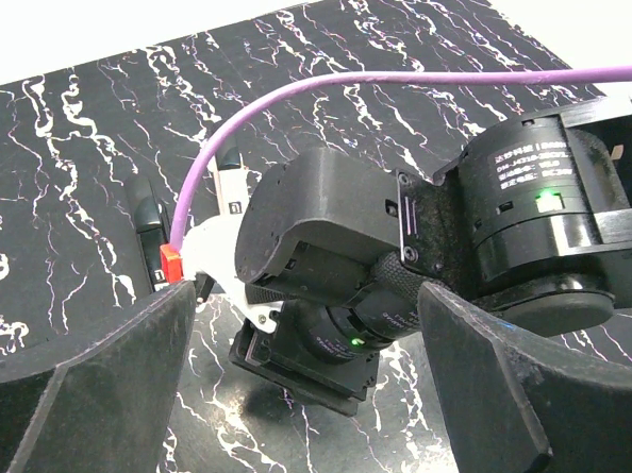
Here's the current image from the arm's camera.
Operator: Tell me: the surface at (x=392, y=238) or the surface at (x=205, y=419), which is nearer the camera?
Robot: surface at (x=392, y=238)
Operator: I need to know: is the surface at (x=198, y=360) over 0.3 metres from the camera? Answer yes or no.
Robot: Yes
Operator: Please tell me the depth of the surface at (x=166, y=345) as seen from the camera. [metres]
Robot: 0.120
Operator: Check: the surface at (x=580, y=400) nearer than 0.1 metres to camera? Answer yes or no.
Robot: Yes
